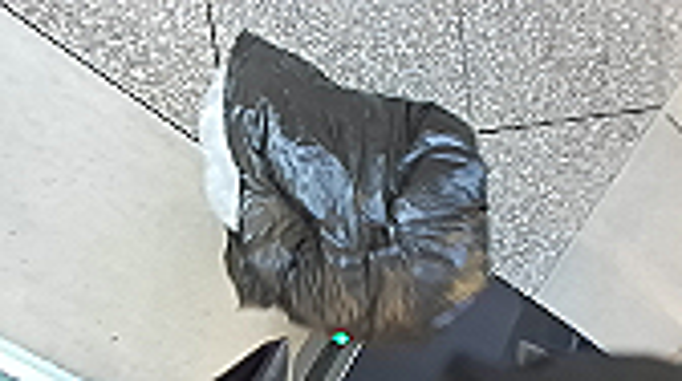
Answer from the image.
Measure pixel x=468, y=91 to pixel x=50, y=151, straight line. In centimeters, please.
89.1 centimeters or so.
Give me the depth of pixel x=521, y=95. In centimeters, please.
It's roughly 89.8 centimeters from the lens.
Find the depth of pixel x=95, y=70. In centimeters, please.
Roughly 66.5 centimeters.
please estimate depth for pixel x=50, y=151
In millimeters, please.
674 millimeters.
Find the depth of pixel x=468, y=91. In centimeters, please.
90.1 centimeters or so.
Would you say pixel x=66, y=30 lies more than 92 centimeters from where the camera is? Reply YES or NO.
NO.
